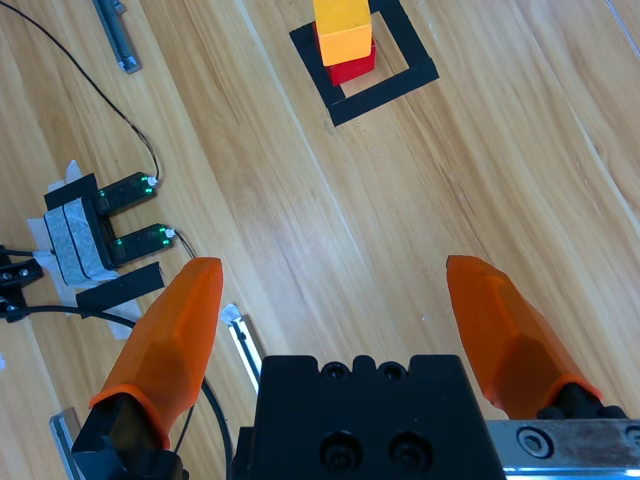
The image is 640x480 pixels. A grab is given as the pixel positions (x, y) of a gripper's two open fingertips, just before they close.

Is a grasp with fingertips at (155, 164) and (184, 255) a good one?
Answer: No

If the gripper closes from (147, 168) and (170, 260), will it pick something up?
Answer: No

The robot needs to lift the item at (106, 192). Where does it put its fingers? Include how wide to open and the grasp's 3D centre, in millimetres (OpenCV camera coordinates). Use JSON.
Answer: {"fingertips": [[103, 184], [129, 274]], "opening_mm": 90, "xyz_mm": [-191, -18, 365]}

